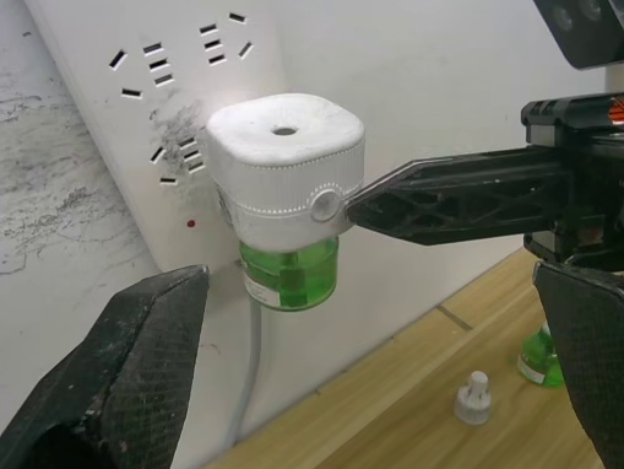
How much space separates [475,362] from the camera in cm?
41.1

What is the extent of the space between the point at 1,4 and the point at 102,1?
3.7cm

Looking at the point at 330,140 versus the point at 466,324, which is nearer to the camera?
the point at 330,140

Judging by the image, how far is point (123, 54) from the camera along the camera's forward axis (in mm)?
174

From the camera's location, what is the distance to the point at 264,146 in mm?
161

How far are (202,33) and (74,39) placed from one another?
45 millimetres

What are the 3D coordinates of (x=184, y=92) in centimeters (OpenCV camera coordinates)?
(-5.0, -5.5, 19.0)

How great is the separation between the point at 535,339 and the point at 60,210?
362mm

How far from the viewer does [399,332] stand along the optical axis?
17.62 inches

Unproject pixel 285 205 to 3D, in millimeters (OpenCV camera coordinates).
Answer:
(-9, -10, 162)

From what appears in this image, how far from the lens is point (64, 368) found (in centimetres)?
6.6

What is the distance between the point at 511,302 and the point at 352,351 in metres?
0.19

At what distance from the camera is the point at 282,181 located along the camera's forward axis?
0.16 m

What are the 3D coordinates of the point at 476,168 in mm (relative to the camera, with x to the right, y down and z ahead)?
(53, -21, 153)

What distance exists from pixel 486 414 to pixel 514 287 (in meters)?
0.19

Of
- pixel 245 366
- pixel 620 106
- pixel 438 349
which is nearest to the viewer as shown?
pixel 620 106

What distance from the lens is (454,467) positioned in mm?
331

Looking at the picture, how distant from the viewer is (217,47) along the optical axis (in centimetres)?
19.0

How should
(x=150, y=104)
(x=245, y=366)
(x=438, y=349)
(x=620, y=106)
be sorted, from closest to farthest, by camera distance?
(x=620, y=106)
(x=150, y=104)
(x=245, y=366)
(x=438, y=349)

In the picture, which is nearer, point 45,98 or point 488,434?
point 45,98

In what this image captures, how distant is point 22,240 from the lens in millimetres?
203

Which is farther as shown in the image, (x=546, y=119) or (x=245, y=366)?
(x=245, y=366)

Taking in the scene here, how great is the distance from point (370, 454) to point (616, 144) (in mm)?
283
